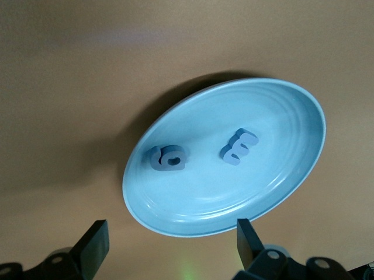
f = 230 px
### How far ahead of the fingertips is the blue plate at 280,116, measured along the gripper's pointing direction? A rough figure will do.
0.05 meters

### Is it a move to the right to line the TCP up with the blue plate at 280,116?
yep

